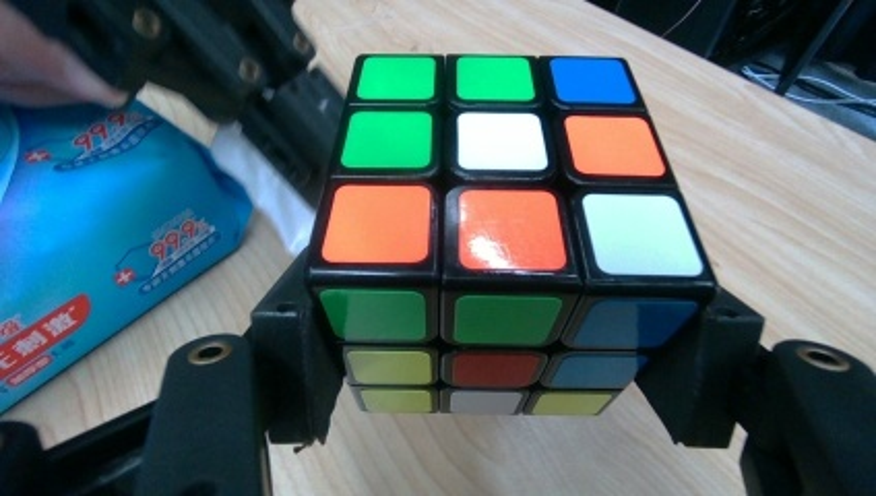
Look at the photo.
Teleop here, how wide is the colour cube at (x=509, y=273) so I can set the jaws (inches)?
1.9 in
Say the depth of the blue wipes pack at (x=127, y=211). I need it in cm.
16.4 cm
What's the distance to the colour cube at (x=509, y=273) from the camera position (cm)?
5.4 cm
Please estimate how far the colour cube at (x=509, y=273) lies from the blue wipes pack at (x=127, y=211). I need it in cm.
16.5 cm
